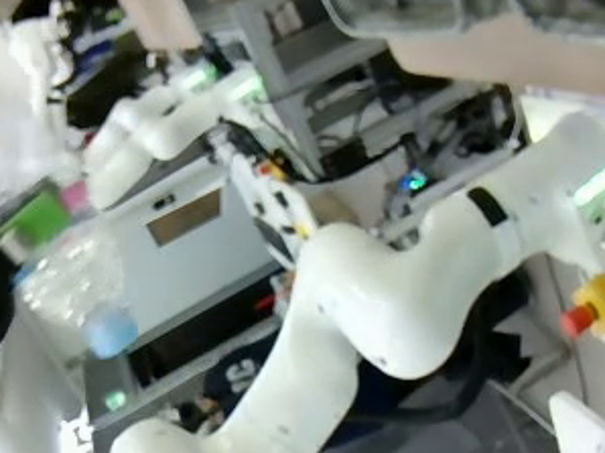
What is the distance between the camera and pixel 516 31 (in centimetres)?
68.5

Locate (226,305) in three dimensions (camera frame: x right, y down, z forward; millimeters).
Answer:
(-448, 466, 4365)

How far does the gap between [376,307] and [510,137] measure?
2.075m

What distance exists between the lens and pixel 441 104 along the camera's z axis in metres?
2.537

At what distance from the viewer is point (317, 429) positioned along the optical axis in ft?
2.677

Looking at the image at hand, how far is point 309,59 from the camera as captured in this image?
2.327 metres

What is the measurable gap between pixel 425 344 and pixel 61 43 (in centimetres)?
188.8

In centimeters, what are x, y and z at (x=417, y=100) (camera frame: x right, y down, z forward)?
(39.8, -43.7, 253.5)

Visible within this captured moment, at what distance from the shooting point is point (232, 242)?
3.986 metres

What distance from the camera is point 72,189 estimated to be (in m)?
0.412

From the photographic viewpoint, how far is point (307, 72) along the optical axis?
229.1cm

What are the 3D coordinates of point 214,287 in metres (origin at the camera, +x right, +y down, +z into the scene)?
(-0.484, 0.332, 4.059)

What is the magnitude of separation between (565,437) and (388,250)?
0.574 metres

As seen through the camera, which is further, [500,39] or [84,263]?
[500,39]

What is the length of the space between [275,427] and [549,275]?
234.6 centimetres

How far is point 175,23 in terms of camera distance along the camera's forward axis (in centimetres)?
224.6

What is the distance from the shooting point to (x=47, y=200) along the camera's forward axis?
39.2 cm

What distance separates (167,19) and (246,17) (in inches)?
11.72

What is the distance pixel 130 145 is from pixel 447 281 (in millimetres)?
2069
